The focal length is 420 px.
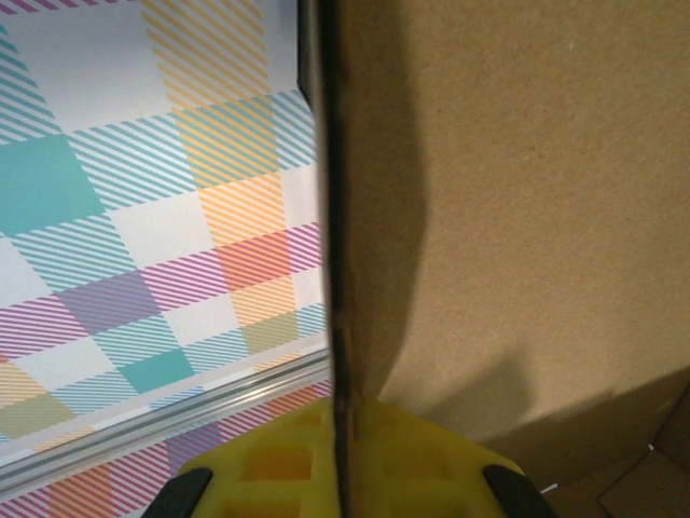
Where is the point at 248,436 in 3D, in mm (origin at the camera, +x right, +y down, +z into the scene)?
(-16, 31, 73)

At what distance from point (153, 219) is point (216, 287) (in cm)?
13.9

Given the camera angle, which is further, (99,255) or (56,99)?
(99,255)

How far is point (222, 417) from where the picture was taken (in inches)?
28.51

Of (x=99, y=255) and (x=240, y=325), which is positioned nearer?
(x=99, y=255)

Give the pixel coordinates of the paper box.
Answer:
(539, 216)

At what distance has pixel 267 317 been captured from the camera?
0.639m

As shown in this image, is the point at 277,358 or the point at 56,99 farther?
the point at 277,358

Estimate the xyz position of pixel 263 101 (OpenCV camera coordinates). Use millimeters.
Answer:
(-70, -146, 389)

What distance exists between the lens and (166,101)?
356mm

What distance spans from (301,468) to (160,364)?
0.613m

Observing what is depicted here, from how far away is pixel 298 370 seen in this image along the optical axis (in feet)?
2.492

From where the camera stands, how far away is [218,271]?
527 millimetres

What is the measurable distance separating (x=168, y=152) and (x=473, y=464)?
1.294ft

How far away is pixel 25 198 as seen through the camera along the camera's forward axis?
36.8 cm

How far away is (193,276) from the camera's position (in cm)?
51.7

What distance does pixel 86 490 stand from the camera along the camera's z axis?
2.127 feet

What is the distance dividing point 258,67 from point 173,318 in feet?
1.135
